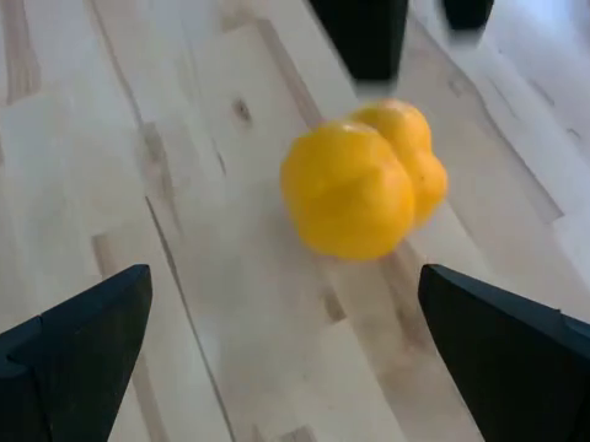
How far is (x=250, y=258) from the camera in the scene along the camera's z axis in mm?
250

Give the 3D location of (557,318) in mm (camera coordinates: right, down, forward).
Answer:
(47, 18, 76)

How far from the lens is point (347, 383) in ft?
0.754

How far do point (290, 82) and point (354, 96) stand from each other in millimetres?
46

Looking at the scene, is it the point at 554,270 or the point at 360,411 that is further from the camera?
the point at 554,270

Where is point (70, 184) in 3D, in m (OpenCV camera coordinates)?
(-0.157, -0.025, 0.265)

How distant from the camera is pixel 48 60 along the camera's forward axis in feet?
0.966

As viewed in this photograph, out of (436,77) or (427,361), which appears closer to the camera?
(427,361)

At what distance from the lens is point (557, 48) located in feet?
0.953

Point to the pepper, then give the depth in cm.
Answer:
(358, 186), 17.8 cm

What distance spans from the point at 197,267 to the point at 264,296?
4.7 centimetres

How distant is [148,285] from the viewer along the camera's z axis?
0.103m

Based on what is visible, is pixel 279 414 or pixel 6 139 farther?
pixel 6 139

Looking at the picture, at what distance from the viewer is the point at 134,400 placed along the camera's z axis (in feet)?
0.742

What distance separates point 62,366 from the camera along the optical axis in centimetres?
6.2

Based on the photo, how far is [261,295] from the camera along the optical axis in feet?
0.799

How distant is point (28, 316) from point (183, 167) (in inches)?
5.47

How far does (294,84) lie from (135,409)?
0.236m
